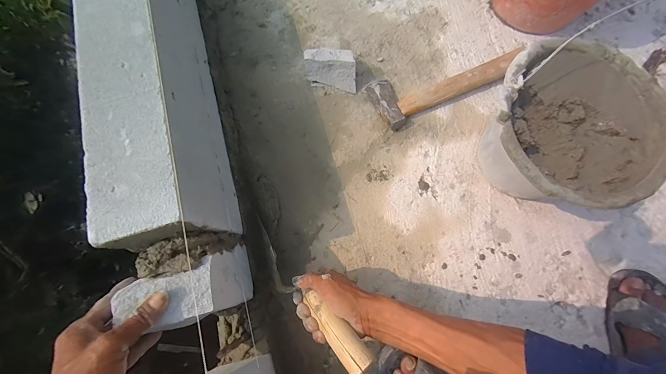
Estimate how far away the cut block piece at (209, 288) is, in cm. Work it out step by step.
Opposite edges: (111, 320), (250, 272)
True size ≈ 19.6 cm
Size in the image = sqrt((250 - 111)^2 + (320 - 272)^2) = 147 px
Focal length ≈ 290 px
Distance = focal length * true size / size in the image = 290 * 19.6 / 147 = 38.7 cm
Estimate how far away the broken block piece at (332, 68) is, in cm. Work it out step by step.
Opposite edges: (304, 70), (355, 70)
True size ≈ 10.5 cm
Size in the image = 355 - 304 = 51 px
Distance = focal length * true size / size in the image = 290 * 10.5 / 51 = 59.7 cm
